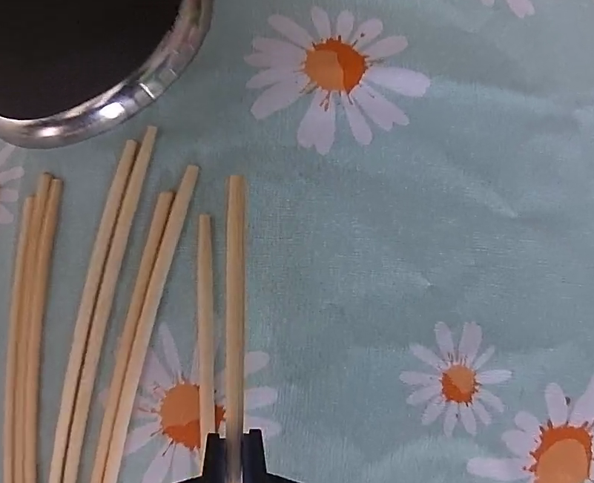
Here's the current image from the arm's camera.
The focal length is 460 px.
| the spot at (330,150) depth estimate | 6.0 in |
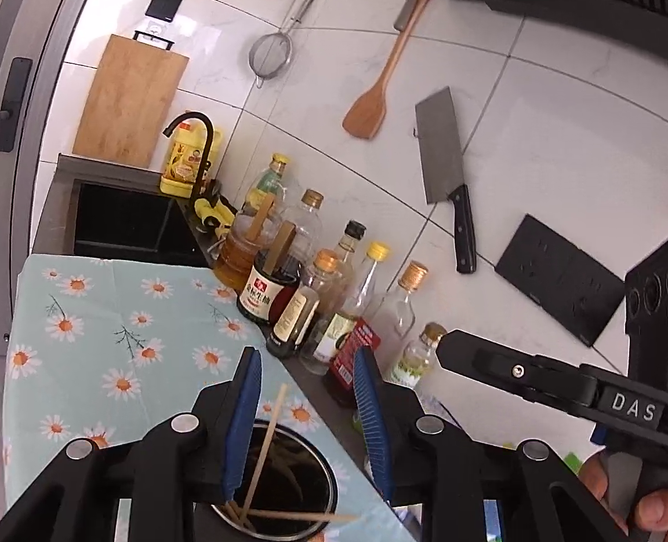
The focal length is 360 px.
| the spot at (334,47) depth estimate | 28.9 in |
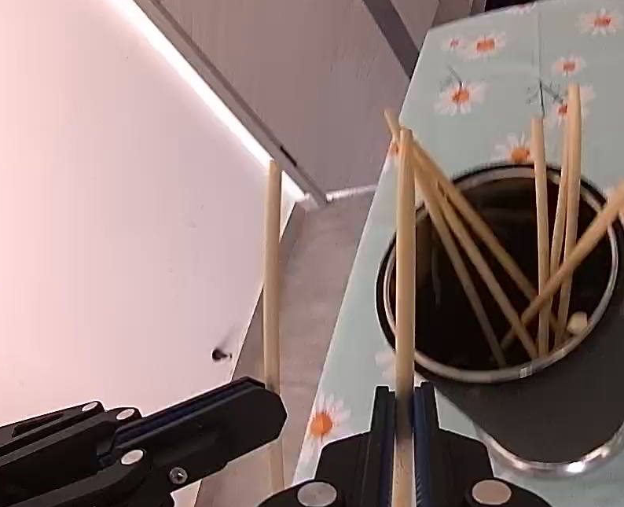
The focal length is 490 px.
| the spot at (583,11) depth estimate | 19.2 in |
